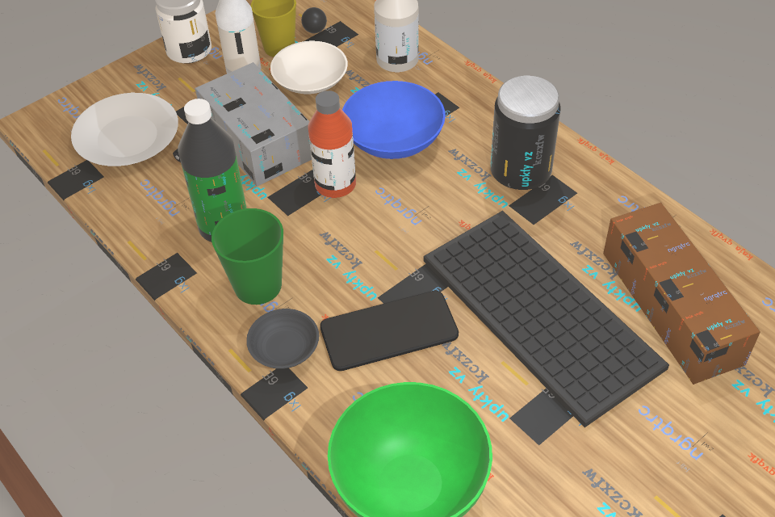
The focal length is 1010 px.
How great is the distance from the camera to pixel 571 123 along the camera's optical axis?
237.0cm

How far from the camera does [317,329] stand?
120.6 centimetres

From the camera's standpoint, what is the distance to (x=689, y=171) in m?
2.262

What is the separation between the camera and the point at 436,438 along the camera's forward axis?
1.115 metres

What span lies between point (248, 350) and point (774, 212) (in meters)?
1.404

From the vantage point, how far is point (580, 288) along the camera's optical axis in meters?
1.242

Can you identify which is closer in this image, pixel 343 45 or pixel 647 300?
pixel 647 300

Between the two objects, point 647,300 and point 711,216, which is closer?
point 647,300

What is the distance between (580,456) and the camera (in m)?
1.113

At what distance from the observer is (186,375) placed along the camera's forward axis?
1955 millimetres

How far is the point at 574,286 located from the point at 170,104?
66.1 centimetres

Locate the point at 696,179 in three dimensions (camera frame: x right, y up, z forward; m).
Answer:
(0.685, 0.175, 2.246)

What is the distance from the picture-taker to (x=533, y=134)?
1283mm

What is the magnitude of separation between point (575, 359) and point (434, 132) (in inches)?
16.02

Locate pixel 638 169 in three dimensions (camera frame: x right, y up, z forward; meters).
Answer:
(0.562, 0.200, 2.271)

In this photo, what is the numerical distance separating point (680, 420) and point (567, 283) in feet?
0.704

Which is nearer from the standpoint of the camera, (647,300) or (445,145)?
(647,300)

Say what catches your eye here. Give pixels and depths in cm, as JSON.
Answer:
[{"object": "box", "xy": [680, 293], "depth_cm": 116.5}, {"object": "bowl", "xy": [409, 453], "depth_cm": 111.6}]
